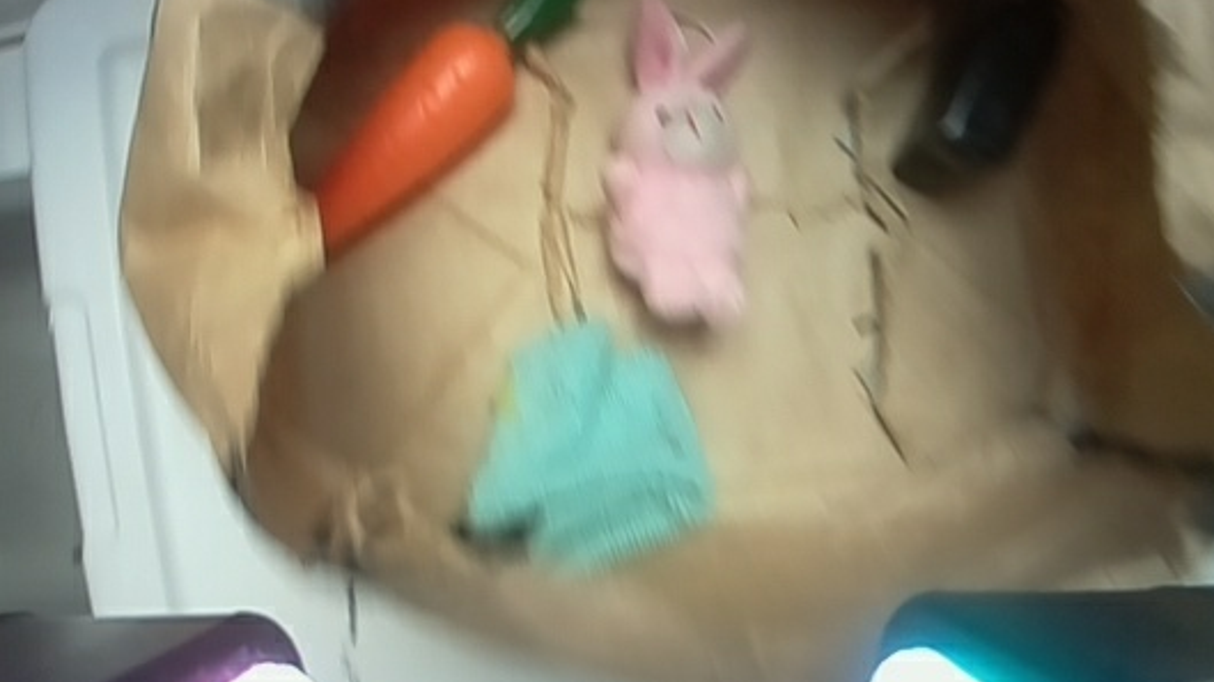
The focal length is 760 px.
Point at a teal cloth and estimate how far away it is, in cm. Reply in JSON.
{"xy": [588, 448], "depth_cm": 23.5}
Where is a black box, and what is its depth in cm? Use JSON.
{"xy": [981, 72], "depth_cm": 21.0}
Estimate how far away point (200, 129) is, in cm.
13.8
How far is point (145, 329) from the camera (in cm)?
15.5
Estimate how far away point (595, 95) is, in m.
0.249
